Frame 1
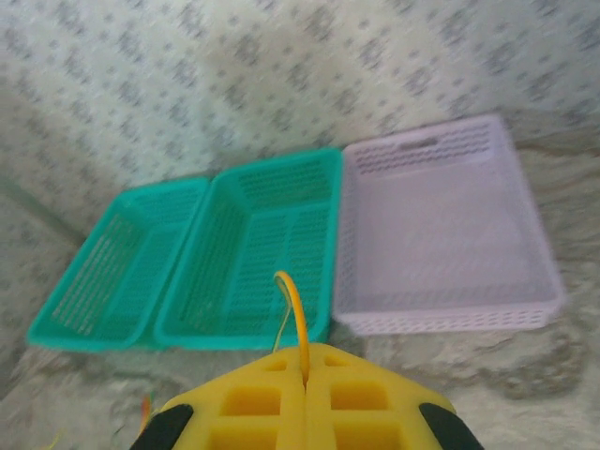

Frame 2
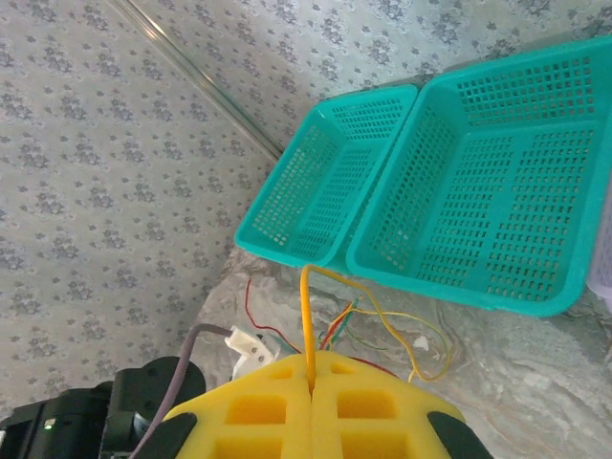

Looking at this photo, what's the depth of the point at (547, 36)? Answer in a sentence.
From the lens, the point at (547, 36) is about 48.5cm away.
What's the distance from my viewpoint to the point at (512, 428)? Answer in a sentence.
In camera coordinates, the point at (512, 428) has a depth of 37.6cm.
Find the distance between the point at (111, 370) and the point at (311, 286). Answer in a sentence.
Measured point to point, the point at (111, 370) and the point at (311, 286) are 46.9cm apart.
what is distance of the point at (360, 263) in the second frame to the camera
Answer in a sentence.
From where the picture was taken, the point at (360, 263) in the second frame is about 48.7cm away.
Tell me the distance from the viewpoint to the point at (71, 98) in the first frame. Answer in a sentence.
Relative to the camera, the point at (71, 98) in the first frame sits at a depth of 64.6cm.
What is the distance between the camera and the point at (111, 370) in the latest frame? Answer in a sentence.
The camera is separated from the point at (111, 370) in the latest frame by 76.9cm.
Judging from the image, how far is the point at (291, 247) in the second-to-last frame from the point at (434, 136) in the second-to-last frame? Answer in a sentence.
Measured in 3D, the distance from the point at (291, 247) in the second-to-last frame to the point at (434, 136) in the second-to-last frame is 31.1cm.
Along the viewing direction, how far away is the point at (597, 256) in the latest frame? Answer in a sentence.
The estimated depth of the point at (597, 256) in the latest frame from the camera is 33.7cm.
